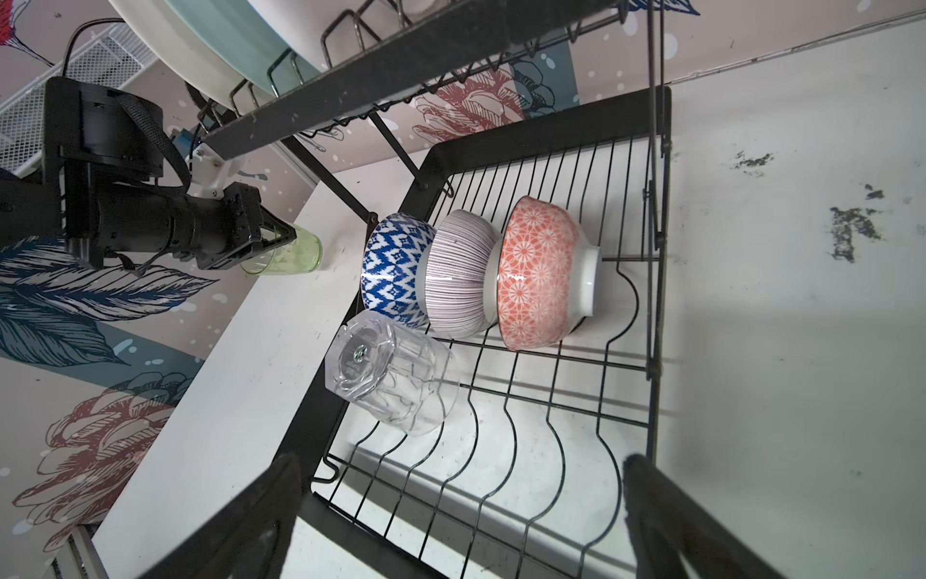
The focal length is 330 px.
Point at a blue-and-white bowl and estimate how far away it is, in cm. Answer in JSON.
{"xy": [403, 236], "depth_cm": 29.7}
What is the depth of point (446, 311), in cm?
26.2
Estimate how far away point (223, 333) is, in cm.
67.5
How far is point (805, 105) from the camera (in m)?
0.300
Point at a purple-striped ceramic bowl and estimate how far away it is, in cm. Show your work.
Pixel: (468, 236)
Endpoints: (426, 270), (484, 277)
Size in pixels = sqrt((484 - 426)^2 + (277 - 270)^2) = 58 px
True size ≈ 4.5 cm
Depth = focal length * true size / size in pixels = 330 * 4.5 / 58 = 25.6 cm
